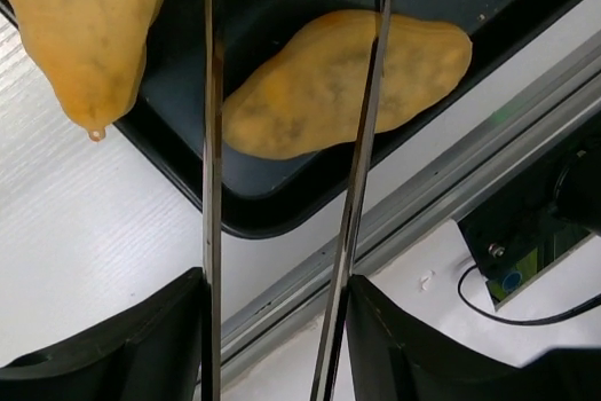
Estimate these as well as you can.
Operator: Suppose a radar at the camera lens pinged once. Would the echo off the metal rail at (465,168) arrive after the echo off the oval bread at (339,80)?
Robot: yes
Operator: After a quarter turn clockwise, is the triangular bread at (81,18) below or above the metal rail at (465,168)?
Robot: above
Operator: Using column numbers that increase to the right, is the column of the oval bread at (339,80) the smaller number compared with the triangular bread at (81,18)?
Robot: no
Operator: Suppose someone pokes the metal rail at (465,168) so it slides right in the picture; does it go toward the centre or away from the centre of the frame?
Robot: away from the centre
